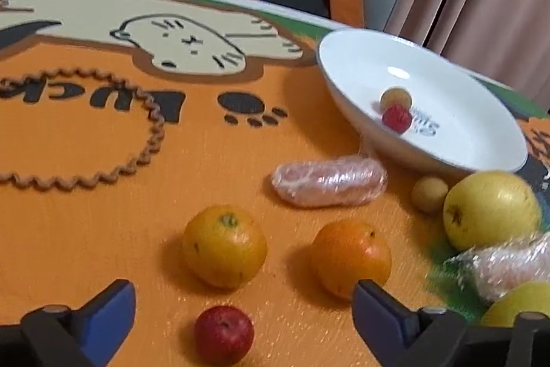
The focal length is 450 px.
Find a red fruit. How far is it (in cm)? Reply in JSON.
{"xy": [221, 330], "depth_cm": 18.1}
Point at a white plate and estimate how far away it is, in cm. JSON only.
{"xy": [461, 133], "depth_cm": 39.2}
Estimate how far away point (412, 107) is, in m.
0.397
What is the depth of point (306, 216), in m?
0.269
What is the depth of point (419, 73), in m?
0.426
